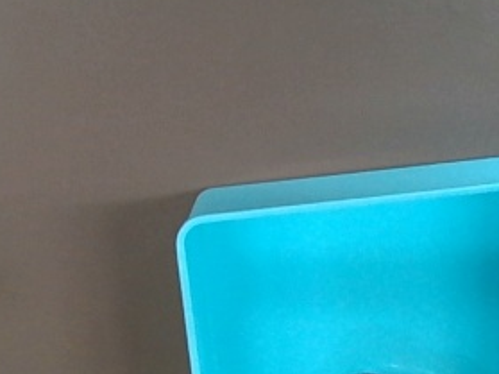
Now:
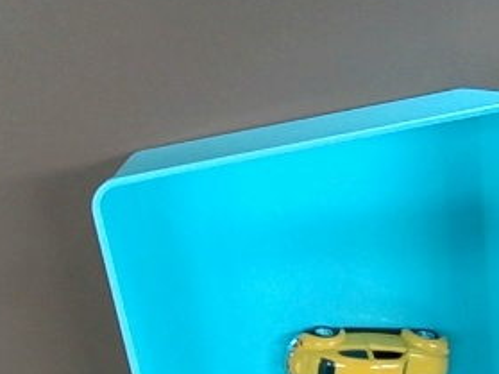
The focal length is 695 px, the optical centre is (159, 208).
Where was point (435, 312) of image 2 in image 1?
[485, 370]
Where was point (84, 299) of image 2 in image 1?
[141, 328]
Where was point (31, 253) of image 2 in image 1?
[94, 278]
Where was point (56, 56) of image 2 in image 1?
[140, 91]
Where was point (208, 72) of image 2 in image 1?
[285, 118]
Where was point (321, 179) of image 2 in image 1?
[384, 231]
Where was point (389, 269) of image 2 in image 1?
[443, 324]
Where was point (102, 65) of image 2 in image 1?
[184, 103]
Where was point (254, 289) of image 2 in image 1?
[309, 332]
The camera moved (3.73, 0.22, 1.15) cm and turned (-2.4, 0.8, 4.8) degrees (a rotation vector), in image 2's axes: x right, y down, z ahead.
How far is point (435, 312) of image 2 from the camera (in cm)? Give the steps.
Same point in image 1: (485, 370)
Lens distortion: small
Without the rotation = (485, 370) rotated by (2.4, -0.8, -4.8) degrees = (482, 312)
Shift in x = 482 − 435 = 47 px
Pixels from centre = 482 − 159 = 323 px
Depth = (focal length × move right − pixels from centre × move ahead) ÷ shift = (695 × 3.73 − 323 × 1.15) ÷ 47 = (2592.35 − 371.45) ÷ 47 = 2220.9 ÷ 47 = 47.3 cm
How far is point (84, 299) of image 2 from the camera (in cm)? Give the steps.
Same point in image 1: (141, 328)
Lens distortion: small
Without the rotation = (141, 328) rotated by (2.4, -0.8, -4.8) degrees = (140, 300)
Shift in x = 140 − 84 = 56 px
Pixels from centre = 140 − 159 = -19 px
Depth = (focal length × move right − pixels from centre × move ahead) ÷ shift = (695 × 3.73 − (-19) × 1.15) ÷ 56 = (2592.35 − (-21.85)) ÷ 56 = 2614.2 ÷ 56 = 46.7 cm
